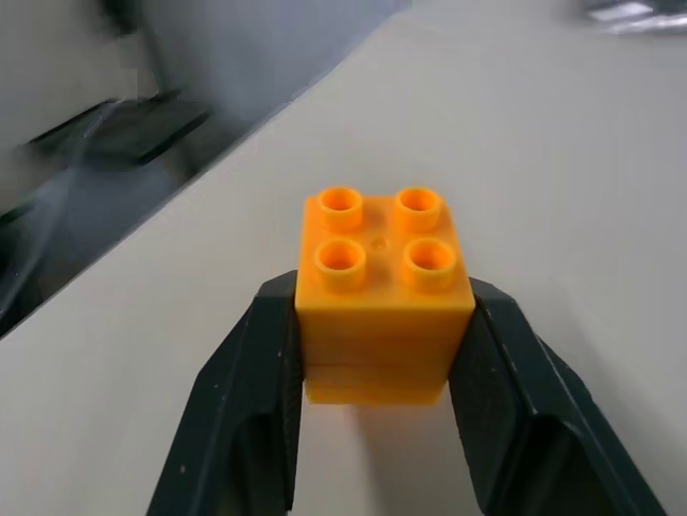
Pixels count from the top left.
The orange-yellow brick at (x=384, y=301) width? (Unit: m) Roughly is fine.
0.03 m
How far off is the orange-yellow brick at (x=384, y=301) from whoever took this picture? (Unit: m) Roughly is fine.
0.07 m
How far does the orange-yellow brick at (x=384, y=301) extend at its longest? (Unit: m) Roughly is fine.
0.05 m
